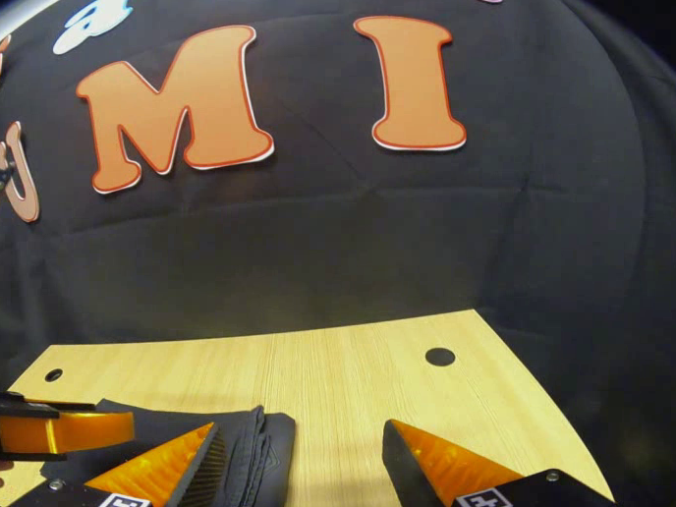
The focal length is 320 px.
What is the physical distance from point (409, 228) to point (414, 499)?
50.2cm

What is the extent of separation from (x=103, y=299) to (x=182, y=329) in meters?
0.215

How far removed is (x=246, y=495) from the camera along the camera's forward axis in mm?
235

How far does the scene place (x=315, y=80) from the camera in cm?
43.0

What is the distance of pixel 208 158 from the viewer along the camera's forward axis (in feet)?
1.559

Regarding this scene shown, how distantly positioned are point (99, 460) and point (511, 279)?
82.5 centimetres

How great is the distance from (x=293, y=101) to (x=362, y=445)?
570 mm

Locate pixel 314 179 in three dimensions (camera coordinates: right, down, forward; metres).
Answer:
(-0.035, -0.138, 0.505)

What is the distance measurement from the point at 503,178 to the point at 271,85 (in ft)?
1.407

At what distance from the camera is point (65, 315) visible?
0.583 metres

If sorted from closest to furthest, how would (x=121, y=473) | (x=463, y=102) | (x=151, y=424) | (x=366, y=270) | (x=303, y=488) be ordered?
(x=121, y=473)
(x=303, y=488)
(x=151, y=424)
(x=463, y=102)
(x=366, y=270)

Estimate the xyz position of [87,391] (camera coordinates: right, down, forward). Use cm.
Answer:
(-49.2, 29.6, 42.3)

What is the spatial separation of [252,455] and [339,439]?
11.9 centimetres

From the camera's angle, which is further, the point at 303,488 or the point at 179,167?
the point at 179,167

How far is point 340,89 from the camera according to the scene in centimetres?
43.9

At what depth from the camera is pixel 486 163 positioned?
500mm

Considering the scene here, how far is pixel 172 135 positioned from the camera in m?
0.450

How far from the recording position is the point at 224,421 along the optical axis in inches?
14.46

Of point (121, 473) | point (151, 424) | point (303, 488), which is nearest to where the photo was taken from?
point (121, 473)

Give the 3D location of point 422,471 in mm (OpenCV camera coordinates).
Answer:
(36, 91, 90)

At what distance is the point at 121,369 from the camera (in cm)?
50.9

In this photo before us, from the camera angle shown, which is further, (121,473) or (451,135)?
(451,135)

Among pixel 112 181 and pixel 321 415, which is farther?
pixel 112 181
